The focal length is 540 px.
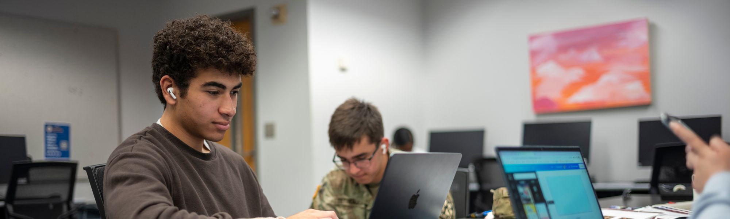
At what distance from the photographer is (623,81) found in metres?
4.41

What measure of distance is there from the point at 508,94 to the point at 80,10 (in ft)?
11.9

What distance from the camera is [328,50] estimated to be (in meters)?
4.36

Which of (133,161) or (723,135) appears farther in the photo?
(723,135)

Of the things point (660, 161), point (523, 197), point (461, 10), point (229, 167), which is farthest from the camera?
point (461, 10)

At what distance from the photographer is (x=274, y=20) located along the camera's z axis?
443 centimetres

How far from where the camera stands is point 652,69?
435cm

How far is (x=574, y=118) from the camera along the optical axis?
472cm

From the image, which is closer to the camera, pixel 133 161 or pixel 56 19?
pixel 133 161

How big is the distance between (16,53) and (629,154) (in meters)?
4.40

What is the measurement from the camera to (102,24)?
4141 millimetres

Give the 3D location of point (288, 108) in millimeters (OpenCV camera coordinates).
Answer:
(-610, -4, 4324)

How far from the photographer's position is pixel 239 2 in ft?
15.2

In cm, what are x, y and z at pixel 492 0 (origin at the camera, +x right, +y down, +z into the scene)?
(121, -103, 515)

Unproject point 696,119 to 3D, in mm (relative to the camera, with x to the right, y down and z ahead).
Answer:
(2333, 73, 3834)

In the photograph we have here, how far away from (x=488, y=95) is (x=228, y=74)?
406cm

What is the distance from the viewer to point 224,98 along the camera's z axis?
53.3 inches

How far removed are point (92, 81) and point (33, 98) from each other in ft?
1.99

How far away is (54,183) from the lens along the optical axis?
3633 mm

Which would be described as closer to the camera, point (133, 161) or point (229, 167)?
point (133, 161)

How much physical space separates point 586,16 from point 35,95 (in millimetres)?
4158

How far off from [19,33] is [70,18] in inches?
26.6

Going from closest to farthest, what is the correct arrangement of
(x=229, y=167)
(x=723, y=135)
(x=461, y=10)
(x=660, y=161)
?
(x=229, y=167), (x=660, y=161), (x=723, y=135), (x=461, y=10)
